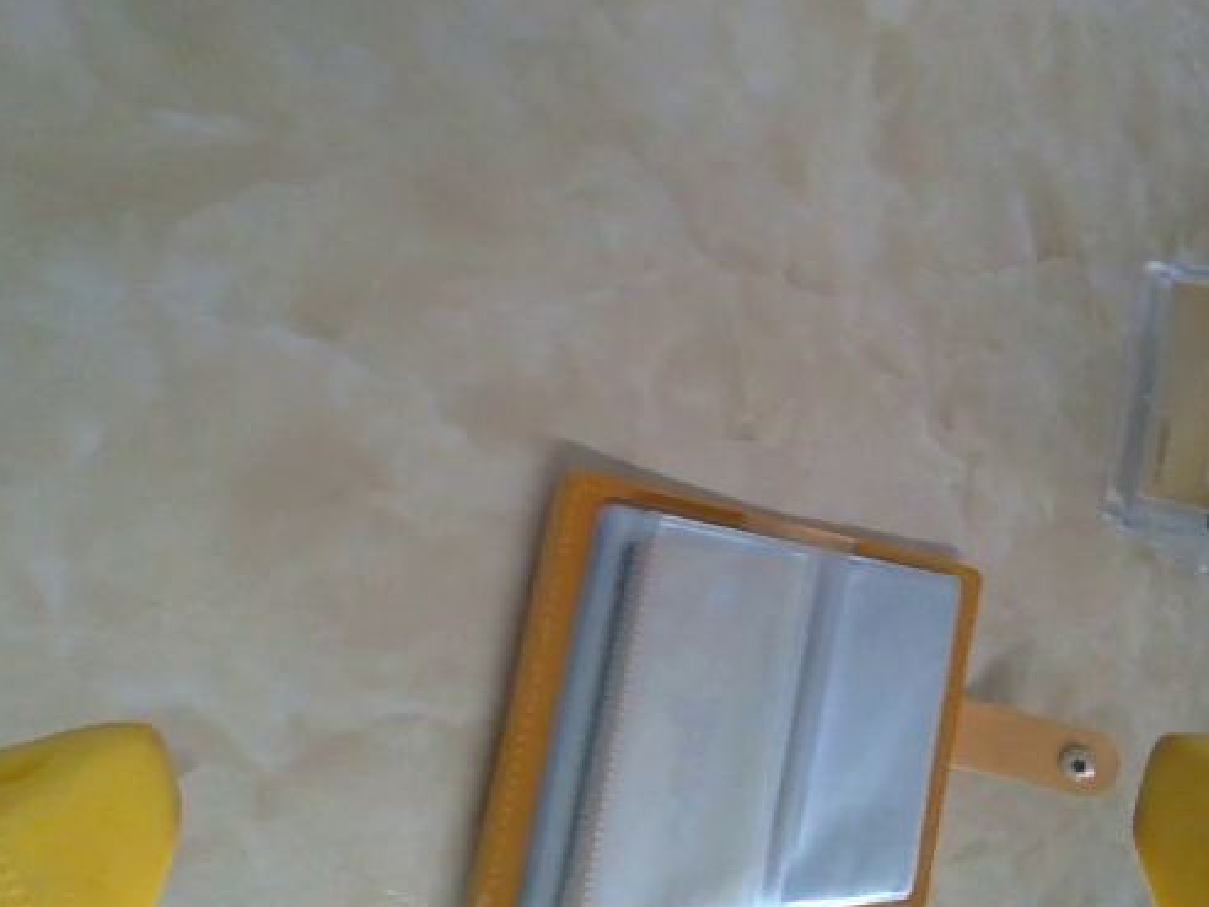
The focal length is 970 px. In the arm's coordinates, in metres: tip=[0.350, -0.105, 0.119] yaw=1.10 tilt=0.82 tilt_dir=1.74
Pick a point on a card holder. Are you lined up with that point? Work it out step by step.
Card holder: at (726, 750)
Spot straight below the gripper: (274, 613)
Error right in the image: about 0.101 m
Error up in the image: about -0.043 m
Image right, in the arm's axes = (cos(yaw), sin(yaw)) = (cos(1.10), sin(1.10)) = (0.454, 0.891)
Image up, in the arm's axes = (-sin(yaw), cos(yaw)) = (-0.891, 0.454)
Move = error right * image right + error up * image up = 0.101 * (0.454, 0.891) + (-0.043) * (-0.891, 0.454) = (0.084, 0.070) m
Goal = tip + move = (0.350, -0.105) + (0.084, 0.070) = (0.434, -0.035) m
Length of the move = sqrt(0.084^2 + 0.070^2) = 0.109 m
Lined up (within 0.02 m)? 0.109 >= 0.02, so no
